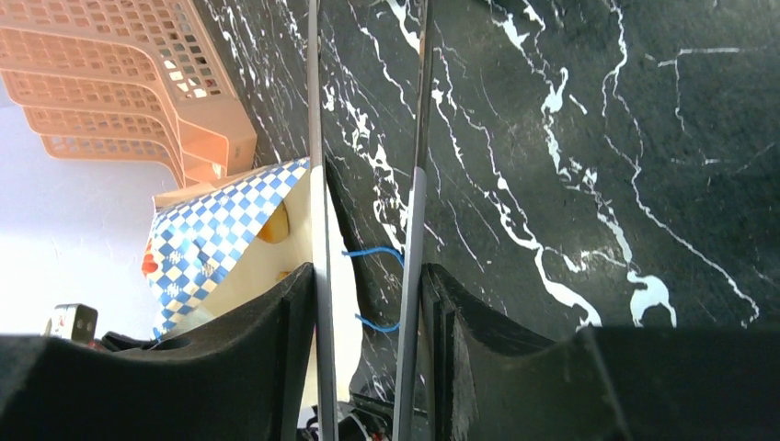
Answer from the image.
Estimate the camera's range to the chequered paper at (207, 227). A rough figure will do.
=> The depth is 41 cm.
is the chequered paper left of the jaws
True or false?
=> true
